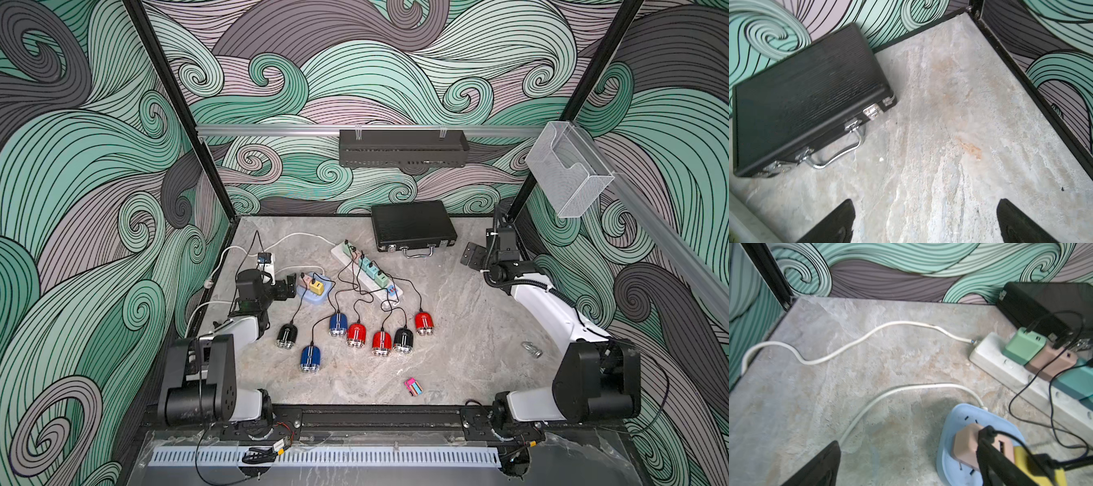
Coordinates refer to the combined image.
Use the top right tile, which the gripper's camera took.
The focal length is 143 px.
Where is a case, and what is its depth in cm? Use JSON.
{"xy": [805, 100], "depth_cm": 27.3}
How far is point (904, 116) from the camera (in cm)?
31.0
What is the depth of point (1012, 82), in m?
0.30
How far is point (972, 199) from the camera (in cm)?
24.5
